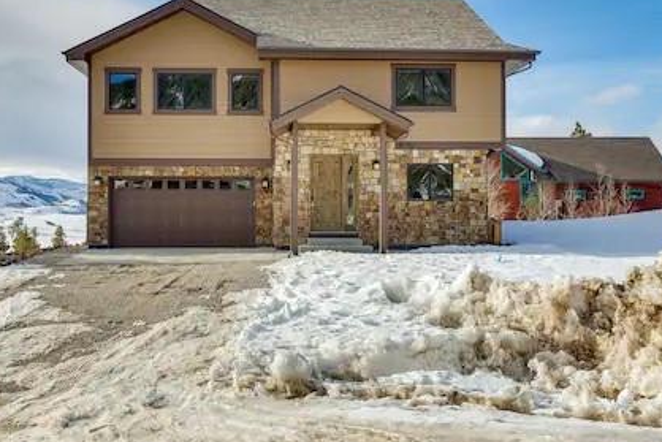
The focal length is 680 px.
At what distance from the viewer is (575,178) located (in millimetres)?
31516

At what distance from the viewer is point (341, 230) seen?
18002 millimetres

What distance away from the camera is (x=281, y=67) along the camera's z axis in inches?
702

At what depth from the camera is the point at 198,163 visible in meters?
17.9

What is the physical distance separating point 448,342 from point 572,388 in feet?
4.60

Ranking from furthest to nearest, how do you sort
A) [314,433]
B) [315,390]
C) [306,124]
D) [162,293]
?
[306,124], [162,293], [315,390], [314,433]

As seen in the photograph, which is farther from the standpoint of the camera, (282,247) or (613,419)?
(282,247)

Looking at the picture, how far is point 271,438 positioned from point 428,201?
13.5 metres

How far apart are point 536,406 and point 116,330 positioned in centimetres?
532

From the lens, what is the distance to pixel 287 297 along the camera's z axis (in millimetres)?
9846

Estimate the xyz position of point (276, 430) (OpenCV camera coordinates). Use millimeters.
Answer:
(-443, 1673, 5561)

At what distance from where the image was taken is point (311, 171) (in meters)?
17.9

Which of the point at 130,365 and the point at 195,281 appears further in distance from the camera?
the point at 195,281

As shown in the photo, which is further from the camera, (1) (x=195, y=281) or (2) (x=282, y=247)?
(2) (x=282, y=247)

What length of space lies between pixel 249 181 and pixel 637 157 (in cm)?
2402

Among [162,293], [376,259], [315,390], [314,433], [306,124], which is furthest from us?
[306,124]

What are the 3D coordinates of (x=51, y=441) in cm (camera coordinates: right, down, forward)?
(-222, 174, 544)

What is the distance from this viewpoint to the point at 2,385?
716 centimetres

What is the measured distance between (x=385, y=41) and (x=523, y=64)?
377cm

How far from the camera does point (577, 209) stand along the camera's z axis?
30403 mm

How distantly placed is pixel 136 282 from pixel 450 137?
390 inches

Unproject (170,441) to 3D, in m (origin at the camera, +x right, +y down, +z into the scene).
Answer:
(-1.26, 1.72, 5.40)

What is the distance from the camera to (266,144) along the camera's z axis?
18.0 meters
